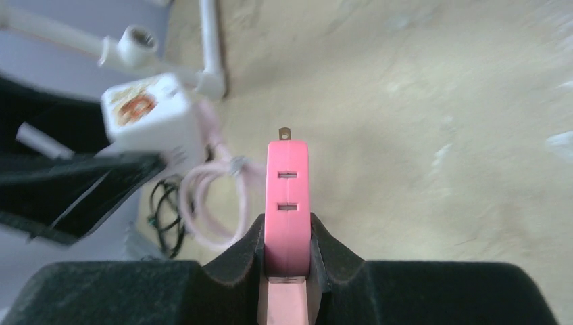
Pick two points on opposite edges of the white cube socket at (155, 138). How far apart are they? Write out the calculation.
Physical size ~ 7.4 cm
Edges: (140, 79), (165, 177)
Apparent size = sqrt((165 - 140)**2 + (177 - 79)**2) = 101 px
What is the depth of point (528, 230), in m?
0.188
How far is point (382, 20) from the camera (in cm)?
28.3
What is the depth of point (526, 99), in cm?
19.6
